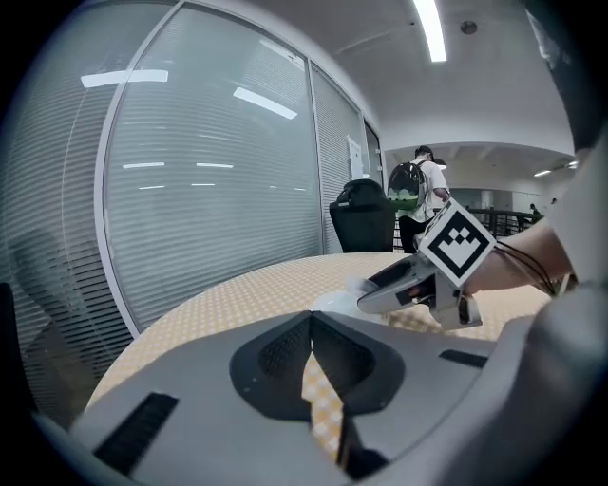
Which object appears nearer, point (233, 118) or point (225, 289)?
point (225, 289)

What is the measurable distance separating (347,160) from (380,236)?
922 mm

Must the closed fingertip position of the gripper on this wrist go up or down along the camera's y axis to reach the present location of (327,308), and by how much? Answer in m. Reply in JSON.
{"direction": "down", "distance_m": 0.077}

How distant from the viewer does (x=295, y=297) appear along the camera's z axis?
0.334 meters

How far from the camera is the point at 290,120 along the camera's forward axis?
69.1 cm

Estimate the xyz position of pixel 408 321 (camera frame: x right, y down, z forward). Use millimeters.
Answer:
(182, 142, 207)

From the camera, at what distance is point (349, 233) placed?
85.5 cm

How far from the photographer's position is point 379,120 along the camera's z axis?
2.084 metres

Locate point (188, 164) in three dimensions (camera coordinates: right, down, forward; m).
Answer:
(-0.420, -0.277, 0.389)

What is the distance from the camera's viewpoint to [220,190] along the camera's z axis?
49.3cm

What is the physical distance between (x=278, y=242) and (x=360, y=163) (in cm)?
134.9

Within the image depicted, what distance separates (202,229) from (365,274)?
0.582 meters

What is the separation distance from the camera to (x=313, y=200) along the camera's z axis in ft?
2.945

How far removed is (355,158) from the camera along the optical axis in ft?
4.350

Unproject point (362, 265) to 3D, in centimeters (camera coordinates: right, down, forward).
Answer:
(20.5, 8.5, 50.2)

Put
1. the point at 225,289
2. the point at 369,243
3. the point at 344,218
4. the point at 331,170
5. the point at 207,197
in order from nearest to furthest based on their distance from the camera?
the point at 225,289 → the point at 207,197 → the point at 369,243 → the point at 344,218 → the point at 331,170

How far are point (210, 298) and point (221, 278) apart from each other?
20.6cm

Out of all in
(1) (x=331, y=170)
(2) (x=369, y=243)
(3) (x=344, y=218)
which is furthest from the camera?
(1) (x=331, y=170)

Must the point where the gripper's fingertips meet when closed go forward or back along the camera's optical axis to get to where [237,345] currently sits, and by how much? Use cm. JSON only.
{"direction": "back", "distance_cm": 4.8}

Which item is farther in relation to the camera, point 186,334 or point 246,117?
point 246,117

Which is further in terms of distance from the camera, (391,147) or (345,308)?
(391,147)

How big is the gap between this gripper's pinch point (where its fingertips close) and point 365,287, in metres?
0.157

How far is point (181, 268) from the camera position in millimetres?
410

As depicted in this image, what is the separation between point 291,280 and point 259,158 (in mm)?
564

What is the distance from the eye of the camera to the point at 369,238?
718 mm

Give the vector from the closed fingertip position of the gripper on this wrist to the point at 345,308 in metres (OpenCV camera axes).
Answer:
(0.068, 0.075, 0.150)

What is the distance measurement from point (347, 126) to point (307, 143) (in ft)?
2.598
